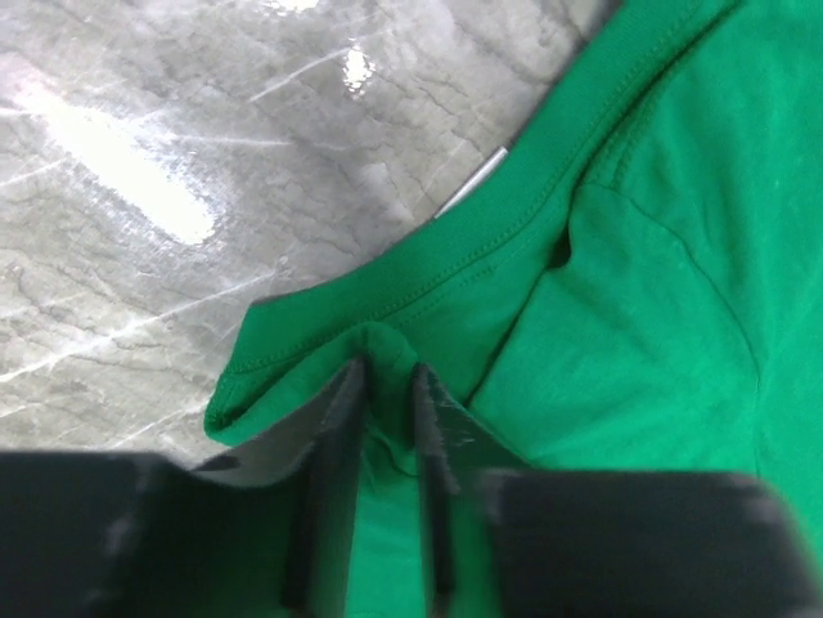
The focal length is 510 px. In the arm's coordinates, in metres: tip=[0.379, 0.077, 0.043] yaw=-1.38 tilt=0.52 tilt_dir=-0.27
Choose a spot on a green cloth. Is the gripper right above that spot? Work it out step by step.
Green cloth: pixel (615, 301)
Where the gripper would land: (378, 343)
Error right in the image ≈ 0.088 m
Error up in the image ≈ 0.006 m
Image right, in the arm's axes = (cos(yaw), sin(yaw)) = (cos(-1.38), sin(-1.38)) = (0.190, -0.982)
Image up, in the arm's axes = (-sin(yaw), cos(yaw)) = (0.982, 0.190)
Move = error right * image right + error up * image up = 0.088 * (0.190, -0.982) + 0.006 * (0.982, 0.190) = (0.023, -0.085) m
Target = tip + move = (0.379, 0.077) + (0.023, -0.085) = (0.402, -0.008) m
Distance to move = sqrt(0.023^2 + (-0.085)^2) = 0.088 m
Lined up (within 0.02 m)? 0.088 >= 0.02, so no
